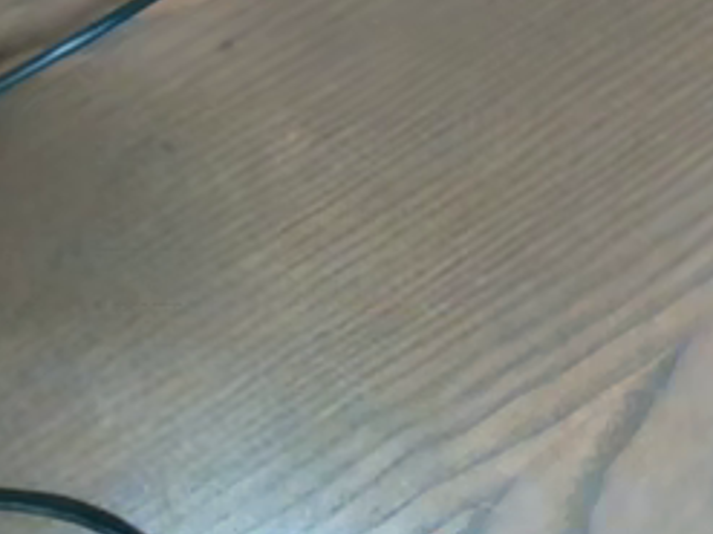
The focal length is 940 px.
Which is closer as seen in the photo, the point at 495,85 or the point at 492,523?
the point at 492,523

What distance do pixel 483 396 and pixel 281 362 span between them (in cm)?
6.5

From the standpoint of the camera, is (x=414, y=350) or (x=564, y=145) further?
(x=564, y=145)

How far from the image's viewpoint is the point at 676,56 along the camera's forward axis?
1.123 ft

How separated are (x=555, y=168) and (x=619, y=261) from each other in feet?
0.122

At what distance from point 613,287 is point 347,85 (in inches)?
4.34

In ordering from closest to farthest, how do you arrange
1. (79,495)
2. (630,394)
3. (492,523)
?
(79,495)
(492,523)
(630,394)

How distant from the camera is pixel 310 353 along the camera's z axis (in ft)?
0.935

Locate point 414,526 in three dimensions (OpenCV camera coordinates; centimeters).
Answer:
(1.7, 7.8, 28.4)

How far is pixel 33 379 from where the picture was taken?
0.857ft

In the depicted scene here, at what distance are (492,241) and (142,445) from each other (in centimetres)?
12.8

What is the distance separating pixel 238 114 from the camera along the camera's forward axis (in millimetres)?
293

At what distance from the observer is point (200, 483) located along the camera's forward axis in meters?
0.269

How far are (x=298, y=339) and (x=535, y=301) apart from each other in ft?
0.261

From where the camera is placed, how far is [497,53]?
32.3cm

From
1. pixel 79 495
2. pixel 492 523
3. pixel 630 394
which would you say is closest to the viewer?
pixel 79 495

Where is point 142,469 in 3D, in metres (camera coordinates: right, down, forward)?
(-0.061, 0.058, 0.265)

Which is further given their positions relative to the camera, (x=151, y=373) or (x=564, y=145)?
(x=564, y=145)

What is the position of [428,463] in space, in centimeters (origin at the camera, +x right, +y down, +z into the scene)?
(2.1, 6.0, 28.9)

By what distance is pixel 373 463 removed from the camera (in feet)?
0.932

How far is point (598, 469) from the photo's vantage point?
11.95 inches

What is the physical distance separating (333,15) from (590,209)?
107 mm

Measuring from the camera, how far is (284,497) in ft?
0.901
